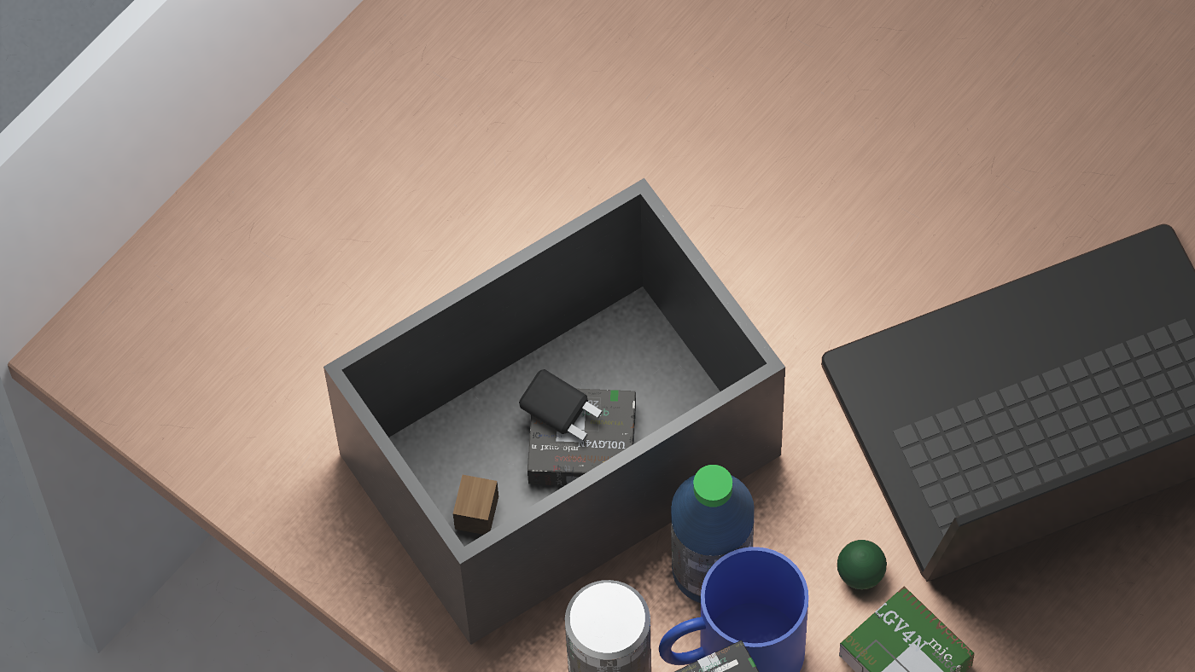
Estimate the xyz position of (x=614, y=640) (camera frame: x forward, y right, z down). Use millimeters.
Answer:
(3201, 13, 234)

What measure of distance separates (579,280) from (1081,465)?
43.4cm

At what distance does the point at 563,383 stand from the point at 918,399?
291 mm

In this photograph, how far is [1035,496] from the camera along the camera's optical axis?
316.0cm

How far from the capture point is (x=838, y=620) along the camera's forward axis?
10.942 ft

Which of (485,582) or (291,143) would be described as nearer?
(485,582)

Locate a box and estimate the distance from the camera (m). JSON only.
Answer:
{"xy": [905, 640], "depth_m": 3.295}

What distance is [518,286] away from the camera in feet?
10.888

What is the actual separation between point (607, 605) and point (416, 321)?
0.892 ft

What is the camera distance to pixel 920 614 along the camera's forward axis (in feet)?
10.842

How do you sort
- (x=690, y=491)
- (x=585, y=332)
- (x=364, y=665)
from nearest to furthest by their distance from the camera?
(x=690, y=491)
(x=585, y=332)
(x=364, y=665)

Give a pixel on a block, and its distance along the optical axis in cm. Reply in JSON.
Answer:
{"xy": [475, 505], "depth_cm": 334.7}

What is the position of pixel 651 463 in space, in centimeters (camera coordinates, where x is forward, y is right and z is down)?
(324.4, 4.2, 9.9)

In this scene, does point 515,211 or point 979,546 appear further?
point 515,211

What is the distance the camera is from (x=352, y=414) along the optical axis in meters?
3.254

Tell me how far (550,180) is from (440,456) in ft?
0.887

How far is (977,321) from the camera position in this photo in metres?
3.434

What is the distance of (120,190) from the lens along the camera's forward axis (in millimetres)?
3424

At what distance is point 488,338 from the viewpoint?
336.7 cm
